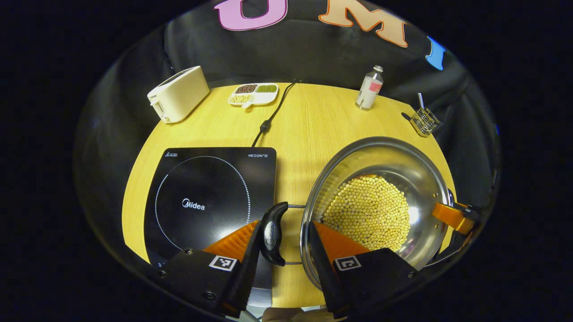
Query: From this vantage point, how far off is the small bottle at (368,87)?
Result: around 33.0 centimetres
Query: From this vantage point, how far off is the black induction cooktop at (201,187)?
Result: around 21.3 centimetres
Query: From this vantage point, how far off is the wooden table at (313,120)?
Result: around 36.3 centimetres
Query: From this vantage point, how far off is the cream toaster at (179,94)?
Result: around 30.5 centimetres
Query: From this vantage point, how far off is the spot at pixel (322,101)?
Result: around 42.2 centimetres
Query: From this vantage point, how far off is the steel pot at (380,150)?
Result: around 17.0 centimetres
